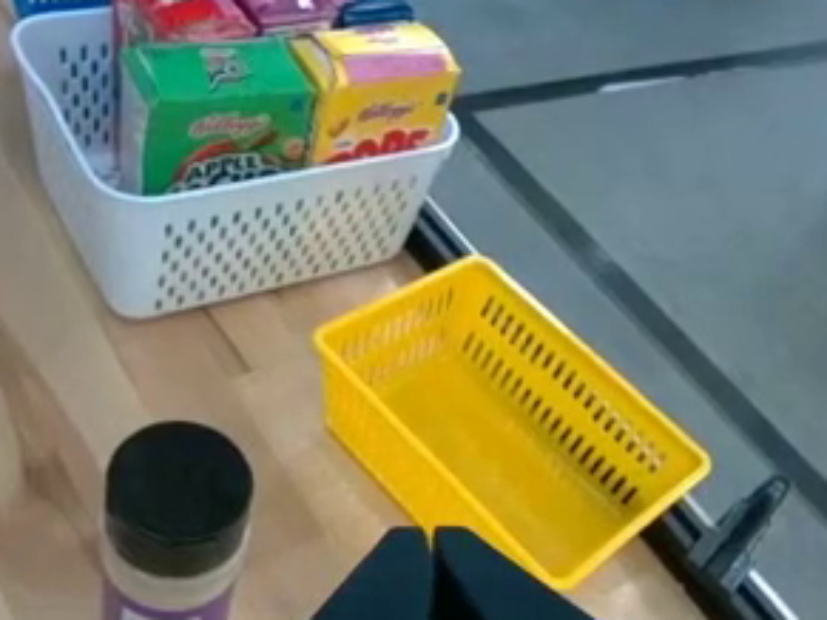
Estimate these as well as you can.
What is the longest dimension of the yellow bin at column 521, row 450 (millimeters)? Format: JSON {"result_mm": 161}
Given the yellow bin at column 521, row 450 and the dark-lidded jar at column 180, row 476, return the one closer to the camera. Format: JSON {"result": "dark-lidded jar"}
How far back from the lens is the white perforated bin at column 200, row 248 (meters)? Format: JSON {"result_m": 0.425}
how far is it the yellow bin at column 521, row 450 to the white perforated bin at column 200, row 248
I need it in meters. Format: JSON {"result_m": 0.180}
